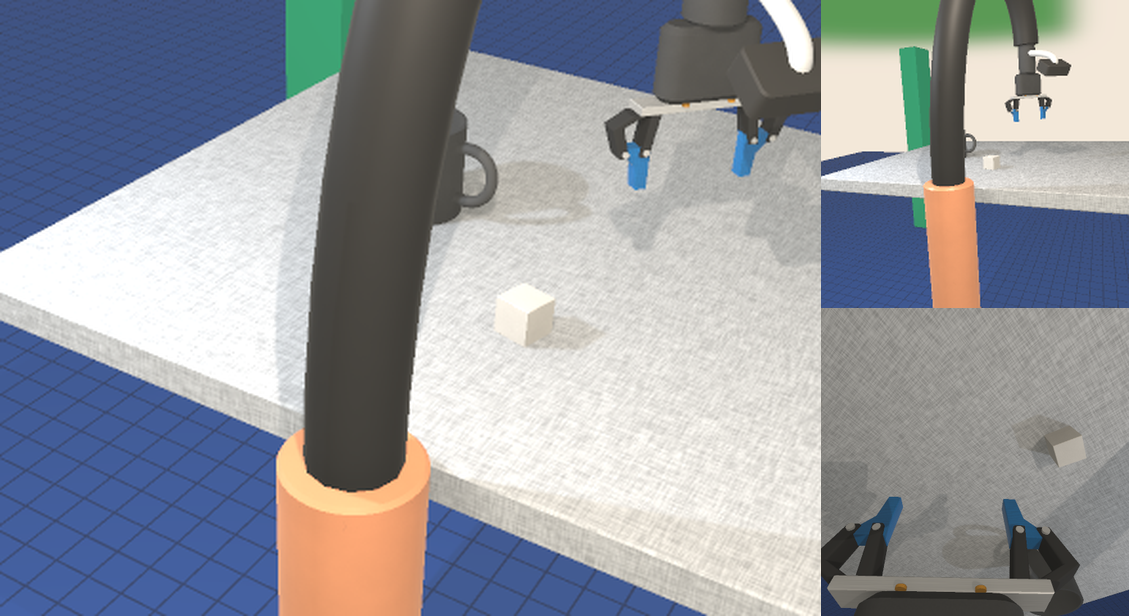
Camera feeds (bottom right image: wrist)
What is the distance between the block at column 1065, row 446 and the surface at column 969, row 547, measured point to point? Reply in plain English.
The distance of the block at column 1065, row 446 from the surface at column 969, row 547 is about 23.3 cm.
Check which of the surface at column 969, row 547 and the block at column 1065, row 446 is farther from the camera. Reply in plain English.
Between the surface at column 969, row 547 and the block at column 1065, row 446, the object deeper in the scene is the surface at column 969, row 547.
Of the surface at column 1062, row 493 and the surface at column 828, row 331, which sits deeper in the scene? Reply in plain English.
Of the surface at column 1062, row 493 and the surface at column 828, row 331, the one sitting further away is the surface at column 1062, row 493.
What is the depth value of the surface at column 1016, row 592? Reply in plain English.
The estimated depth of the surface at column 1016, row 592 from the camera is 8.4 cm.
